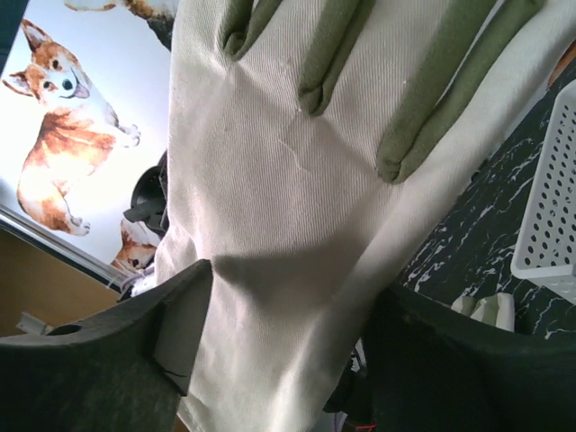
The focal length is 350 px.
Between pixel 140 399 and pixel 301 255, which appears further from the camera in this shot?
pixel 301 255

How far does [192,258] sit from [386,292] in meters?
0.092

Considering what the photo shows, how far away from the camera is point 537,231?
38.4 centimetres

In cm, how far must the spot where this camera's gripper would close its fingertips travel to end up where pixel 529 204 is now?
37.2

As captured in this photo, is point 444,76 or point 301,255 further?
point 301,255

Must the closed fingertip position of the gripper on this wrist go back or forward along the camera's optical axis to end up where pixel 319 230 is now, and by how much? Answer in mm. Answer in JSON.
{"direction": "back", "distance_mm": 37}

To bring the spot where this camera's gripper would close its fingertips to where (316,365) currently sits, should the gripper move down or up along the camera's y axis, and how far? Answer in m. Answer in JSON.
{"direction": "down", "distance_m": 0.030}

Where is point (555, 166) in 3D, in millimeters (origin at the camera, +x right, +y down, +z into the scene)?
(323, -64, 422)

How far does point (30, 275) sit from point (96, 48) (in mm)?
632

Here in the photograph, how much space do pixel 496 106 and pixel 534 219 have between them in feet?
1.247

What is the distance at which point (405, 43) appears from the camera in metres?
0.094

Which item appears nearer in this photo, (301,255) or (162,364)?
(162,364)

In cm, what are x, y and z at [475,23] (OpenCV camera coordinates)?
(4.5, -4.7, 8.4)

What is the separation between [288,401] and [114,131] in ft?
2.573

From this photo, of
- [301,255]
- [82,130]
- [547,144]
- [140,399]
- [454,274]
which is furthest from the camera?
[82,130]

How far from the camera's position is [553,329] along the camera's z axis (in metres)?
0.379

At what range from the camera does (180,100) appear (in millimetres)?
138

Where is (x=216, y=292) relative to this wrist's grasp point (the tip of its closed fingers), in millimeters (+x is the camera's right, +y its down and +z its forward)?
(-28, 12, 2)

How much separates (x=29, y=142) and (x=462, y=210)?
3.083ft

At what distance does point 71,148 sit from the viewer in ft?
2.573

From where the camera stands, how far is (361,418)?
1.742 feet

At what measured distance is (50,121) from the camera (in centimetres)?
77.0

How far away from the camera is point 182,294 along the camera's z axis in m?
0.102

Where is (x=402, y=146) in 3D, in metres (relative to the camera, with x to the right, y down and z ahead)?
(0.031, -0.020, 0.097)

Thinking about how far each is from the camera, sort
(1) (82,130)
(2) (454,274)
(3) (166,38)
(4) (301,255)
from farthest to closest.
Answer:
(1) (82,130) → (3) (166,38) → (2) (454,274) → (4) (301,255)

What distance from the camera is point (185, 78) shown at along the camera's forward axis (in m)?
0.135
